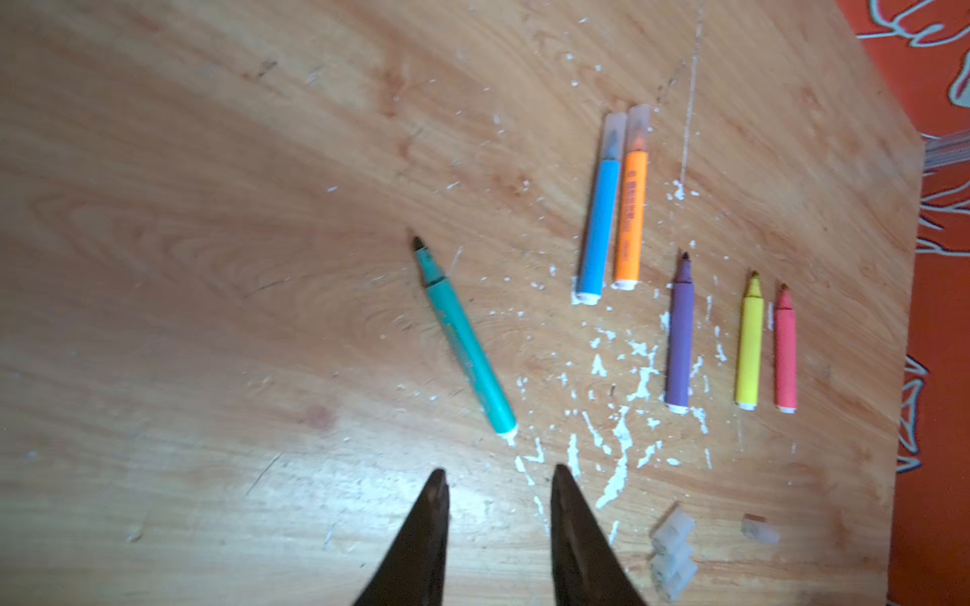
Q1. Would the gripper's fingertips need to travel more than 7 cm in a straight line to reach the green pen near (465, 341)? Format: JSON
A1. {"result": true}

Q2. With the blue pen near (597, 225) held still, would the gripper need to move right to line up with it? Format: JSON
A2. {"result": true}

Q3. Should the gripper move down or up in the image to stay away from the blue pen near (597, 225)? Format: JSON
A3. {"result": "down"}

